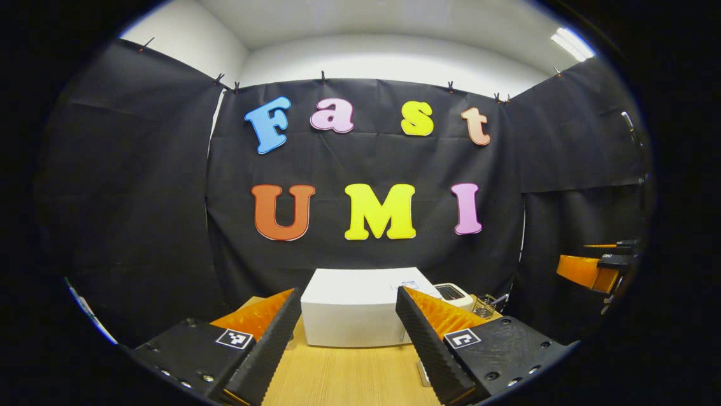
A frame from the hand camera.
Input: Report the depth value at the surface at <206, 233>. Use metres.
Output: It's roughly 0.785 metres from the lens.
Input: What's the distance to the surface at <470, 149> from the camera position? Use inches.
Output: Close to 38.6 inches.
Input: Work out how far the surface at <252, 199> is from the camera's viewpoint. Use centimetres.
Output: The camera is 88.7 centimetres from the surface at <252, 199>.
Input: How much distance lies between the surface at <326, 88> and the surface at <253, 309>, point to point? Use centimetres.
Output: Close to 119.1 centimetres.
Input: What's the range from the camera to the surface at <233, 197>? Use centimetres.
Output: Roughly 86.3 centimetres.
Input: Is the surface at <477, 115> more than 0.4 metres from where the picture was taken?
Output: yes
